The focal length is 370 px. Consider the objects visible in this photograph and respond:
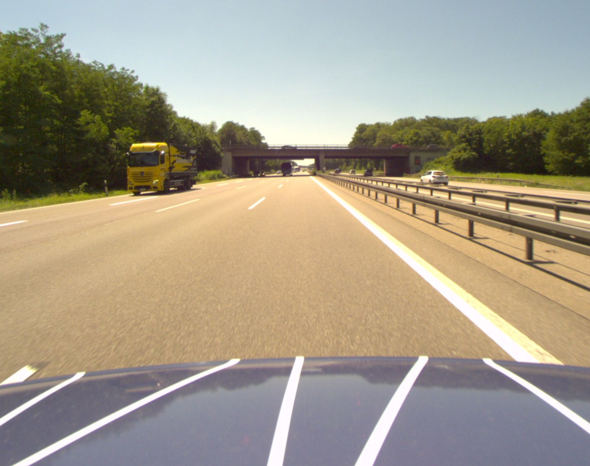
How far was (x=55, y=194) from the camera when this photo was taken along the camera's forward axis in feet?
85.8

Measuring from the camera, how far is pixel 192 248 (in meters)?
8.19

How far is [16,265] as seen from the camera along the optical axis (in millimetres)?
7201

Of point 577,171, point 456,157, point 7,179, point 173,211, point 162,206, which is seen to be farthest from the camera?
point 456,157

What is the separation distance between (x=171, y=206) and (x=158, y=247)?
9.96 m

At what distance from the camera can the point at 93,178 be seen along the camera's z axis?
106 feet

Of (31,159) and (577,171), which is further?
(577,171)

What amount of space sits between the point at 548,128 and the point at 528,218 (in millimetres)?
79012

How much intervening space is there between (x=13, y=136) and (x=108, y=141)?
7.08 metres

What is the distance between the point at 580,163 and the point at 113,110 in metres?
67.7

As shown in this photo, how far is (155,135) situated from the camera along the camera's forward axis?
149 feet

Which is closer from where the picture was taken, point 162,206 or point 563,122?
point 162,206

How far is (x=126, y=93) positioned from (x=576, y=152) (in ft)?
219

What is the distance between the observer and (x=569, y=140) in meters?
57.8

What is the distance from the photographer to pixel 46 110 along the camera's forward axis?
1115 inches

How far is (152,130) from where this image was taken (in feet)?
144

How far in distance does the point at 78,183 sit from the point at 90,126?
5076mm

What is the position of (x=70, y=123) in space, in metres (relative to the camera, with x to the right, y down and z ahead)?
(-20.99, -10.24, 33.19)

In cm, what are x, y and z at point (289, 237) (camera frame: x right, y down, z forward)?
(-15, 6, 909)

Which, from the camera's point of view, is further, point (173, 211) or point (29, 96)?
point (29, 96)

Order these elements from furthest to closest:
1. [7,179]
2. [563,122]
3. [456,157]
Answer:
[456,157] > [563,122] > [7,179]

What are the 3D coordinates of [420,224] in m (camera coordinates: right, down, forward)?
(3.58, -0.29, 10.54)

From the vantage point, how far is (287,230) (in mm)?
9965
